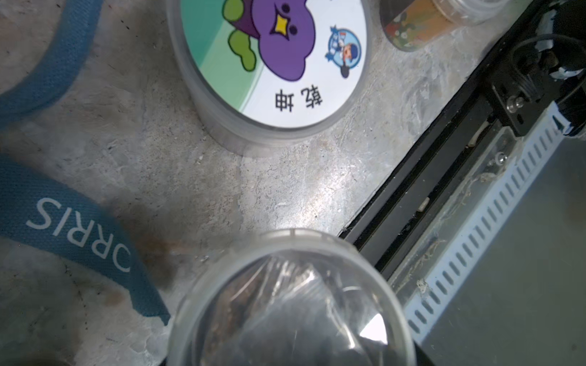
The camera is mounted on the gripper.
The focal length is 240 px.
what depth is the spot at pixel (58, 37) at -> Looks like 14.3 centimeters.
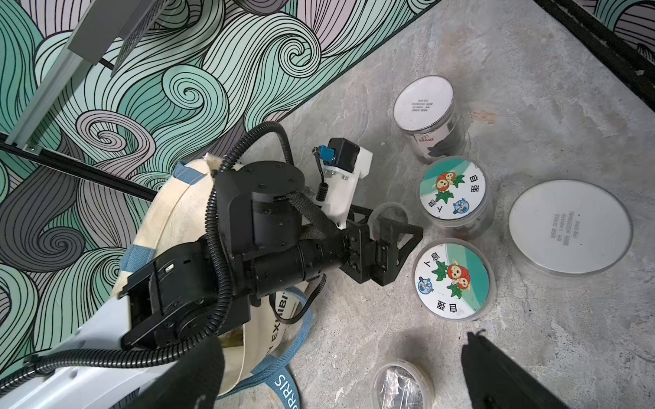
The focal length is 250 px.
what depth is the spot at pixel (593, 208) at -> Looks like 21.6 centimeters.
